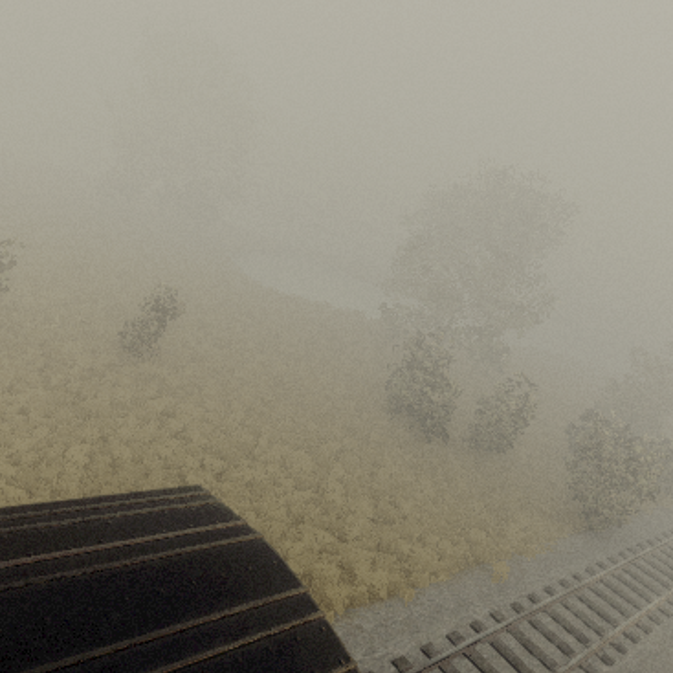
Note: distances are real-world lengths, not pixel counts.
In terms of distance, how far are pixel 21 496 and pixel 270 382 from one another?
1386 cm

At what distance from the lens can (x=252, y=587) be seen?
5.89 meters

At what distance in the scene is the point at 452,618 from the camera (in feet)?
50.2

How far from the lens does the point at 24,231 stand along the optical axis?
114 feet

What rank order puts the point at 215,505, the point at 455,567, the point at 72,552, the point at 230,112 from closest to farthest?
the point at 72,552 → the point at 215,505 → the point at 455,567 → the point at 230,112

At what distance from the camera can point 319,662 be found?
5498 mm

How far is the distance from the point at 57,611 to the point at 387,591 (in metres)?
12.7

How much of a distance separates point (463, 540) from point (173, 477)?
9744 mm

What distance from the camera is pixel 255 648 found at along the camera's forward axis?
209 inches

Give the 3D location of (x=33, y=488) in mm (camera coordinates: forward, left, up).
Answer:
(14297, 7352, -3670)

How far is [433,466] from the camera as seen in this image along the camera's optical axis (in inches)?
963

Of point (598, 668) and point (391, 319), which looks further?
point (391, 319)

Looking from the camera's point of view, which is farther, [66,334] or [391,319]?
[391,319]

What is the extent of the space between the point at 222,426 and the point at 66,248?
68.6 feet

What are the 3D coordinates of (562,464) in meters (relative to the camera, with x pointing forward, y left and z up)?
(31.44, -11.80, -6.67)

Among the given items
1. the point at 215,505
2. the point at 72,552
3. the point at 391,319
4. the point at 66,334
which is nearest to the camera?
the point at 72,552

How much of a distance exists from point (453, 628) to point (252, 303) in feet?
90.8

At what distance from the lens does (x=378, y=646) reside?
44.2 ft

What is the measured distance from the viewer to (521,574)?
61.9ft

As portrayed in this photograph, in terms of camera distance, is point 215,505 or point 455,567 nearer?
point 215,505
